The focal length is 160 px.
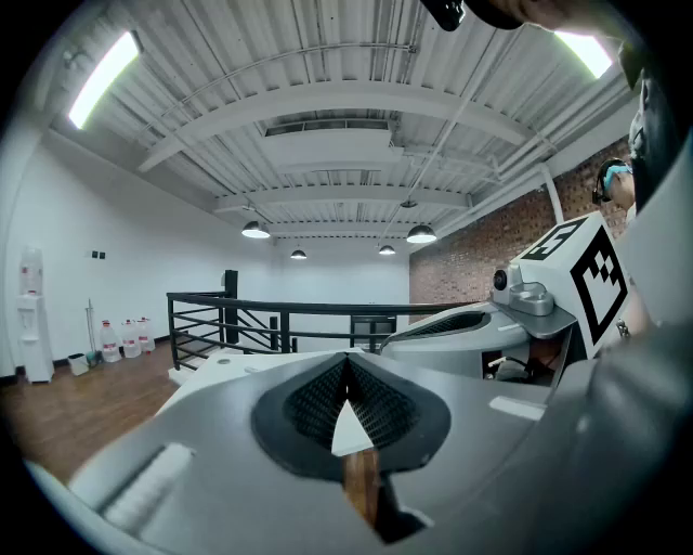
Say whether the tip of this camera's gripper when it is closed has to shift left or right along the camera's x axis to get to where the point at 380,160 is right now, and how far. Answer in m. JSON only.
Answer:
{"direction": "right", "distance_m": 0.425}

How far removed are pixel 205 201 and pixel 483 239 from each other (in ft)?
18.705

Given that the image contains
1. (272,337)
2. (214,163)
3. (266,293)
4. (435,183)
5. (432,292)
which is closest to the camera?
(214,163)

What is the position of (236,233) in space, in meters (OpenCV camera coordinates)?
(-2.966, -1.090, 3.871)

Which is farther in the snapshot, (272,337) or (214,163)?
(272,337)

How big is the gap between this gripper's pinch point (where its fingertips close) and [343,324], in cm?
625.6

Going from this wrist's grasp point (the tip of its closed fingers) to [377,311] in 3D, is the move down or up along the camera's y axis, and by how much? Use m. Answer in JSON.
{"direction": "down", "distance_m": 0.221}

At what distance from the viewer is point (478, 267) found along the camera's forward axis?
2769 mm

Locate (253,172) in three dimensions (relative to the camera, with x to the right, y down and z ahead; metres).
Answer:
(-1.606, -1.758, 2.354)

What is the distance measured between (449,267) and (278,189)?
14.331ft

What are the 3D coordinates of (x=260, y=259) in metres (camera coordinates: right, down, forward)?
(-2.939, -0.488, 5.203)

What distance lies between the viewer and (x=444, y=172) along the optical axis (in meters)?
2.342

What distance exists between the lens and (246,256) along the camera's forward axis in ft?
14.393

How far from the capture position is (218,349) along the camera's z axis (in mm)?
1964

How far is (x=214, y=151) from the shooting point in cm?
166.1

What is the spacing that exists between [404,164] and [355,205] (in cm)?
166.8

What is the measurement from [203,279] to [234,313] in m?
1.428

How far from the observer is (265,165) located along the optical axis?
2215 millimetres

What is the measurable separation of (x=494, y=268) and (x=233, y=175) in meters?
4.946

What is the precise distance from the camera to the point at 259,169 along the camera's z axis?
2293 millimetres

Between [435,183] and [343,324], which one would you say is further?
[343,324]

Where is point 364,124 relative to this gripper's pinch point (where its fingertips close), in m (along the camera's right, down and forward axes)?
(0.183, -1.643, 1.258)

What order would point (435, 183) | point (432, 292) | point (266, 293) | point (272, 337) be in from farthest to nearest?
point (266, 293), point (432, 292), point (272, 337), point (435, 183)

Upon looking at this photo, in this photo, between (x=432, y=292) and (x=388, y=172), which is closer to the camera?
(x=388, y=172)

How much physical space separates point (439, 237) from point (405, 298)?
2.766m

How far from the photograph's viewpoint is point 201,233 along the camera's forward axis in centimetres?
272.2

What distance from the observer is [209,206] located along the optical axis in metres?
2.798
